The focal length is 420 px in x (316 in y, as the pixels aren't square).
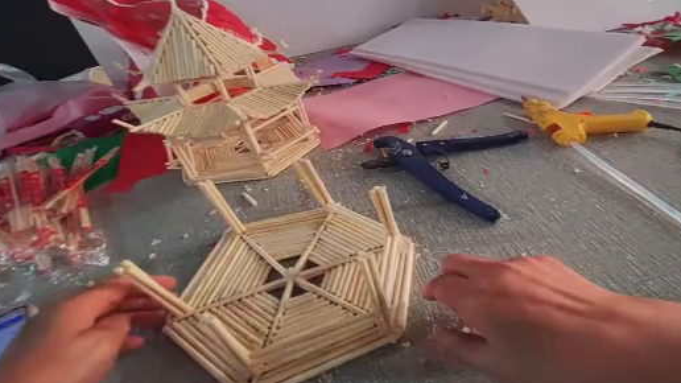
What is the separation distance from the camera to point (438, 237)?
1.225 feet

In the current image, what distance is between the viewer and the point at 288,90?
0.465 meters

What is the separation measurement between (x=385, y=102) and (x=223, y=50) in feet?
0.881

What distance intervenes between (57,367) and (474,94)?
0.551 m

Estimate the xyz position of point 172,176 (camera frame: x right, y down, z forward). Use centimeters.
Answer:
(-21.1, -3.1, 55.7)

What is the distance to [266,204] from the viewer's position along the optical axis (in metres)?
0.463

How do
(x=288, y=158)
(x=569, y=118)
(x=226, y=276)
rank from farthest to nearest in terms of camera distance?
1. (x=288, y=158)
2. (x=569, y=118)
3. (x=226, y=276)

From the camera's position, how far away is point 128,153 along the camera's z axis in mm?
629

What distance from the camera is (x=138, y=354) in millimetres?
344

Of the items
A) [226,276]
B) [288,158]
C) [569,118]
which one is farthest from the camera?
[288,158]

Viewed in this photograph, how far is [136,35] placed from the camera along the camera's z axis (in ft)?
1.892

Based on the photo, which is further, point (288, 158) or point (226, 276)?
point (288, 158)

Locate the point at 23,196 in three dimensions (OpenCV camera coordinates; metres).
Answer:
(-0.352, 0.000, 0.512)

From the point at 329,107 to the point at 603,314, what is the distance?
50.7 centimetres

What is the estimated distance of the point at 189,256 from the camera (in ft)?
1.390

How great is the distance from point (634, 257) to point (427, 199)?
173mm

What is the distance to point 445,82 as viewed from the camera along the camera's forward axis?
2.048ft

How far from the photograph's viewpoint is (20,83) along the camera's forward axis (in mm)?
784

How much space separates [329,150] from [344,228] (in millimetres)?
175

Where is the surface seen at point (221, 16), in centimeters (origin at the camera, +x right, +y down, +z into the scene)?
(-18.1, -34.7, 57.6)

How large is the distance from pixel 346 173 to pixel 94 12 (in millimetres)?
498
